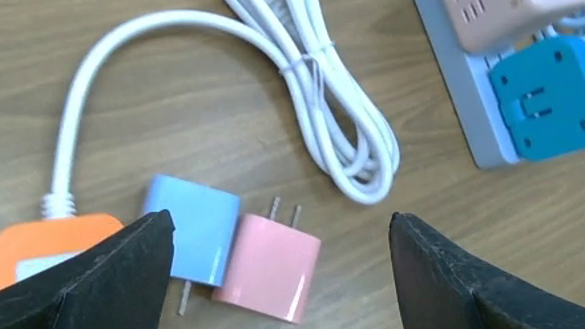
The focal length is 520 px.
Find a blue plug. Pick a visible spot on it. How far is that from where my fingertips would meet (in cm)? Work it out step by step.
Where the fingertips would meet: pixel (281, 223), depth ≈ 14.9 cm
Blue plug: pixel (556, 105), depth ≈ 28.8 cm
Ahead = object depth − fingertip depth = 28.8 − 14.9 = 13.9 cm
Right of the fingertips ≈ 14.8 cm
Down from the fingertips ≈ -5.0 cm
Straight-line distance = √(ahead² + right² + down²) = √(13.9² + 14.8² + (-5.0)²) = 20.9 cm
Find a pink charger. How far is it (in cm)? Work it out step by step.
Location: (273, 259)
Edge pixels: (234, 245), (313, 268)
Span in pixels = √((313 − 234)² + (268 − 245)²) = 82 px
Physical span ≈ 3.9 cm
Depth = focal length × physical span / span in pixels = 520 × 3.9 / 82 = 24.7 cm
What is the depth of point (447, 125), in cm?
33.8
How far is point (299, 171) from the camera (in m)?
0.29
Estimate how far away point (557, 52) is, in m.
0.28
